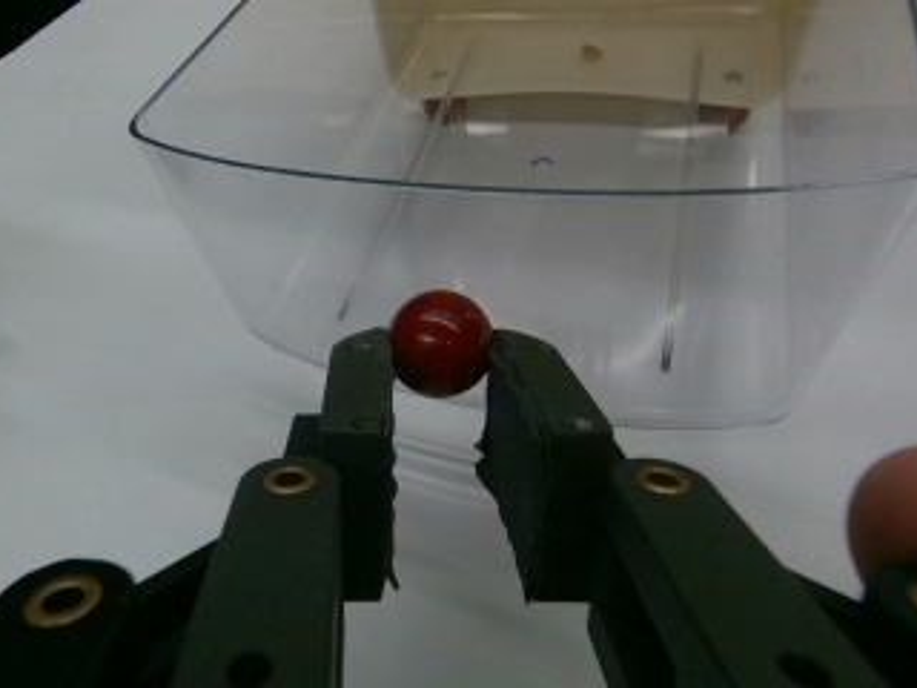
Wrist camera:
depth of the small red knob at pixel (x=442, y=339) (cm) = 9.4
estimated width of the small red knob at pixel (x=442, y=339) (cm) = 1.5
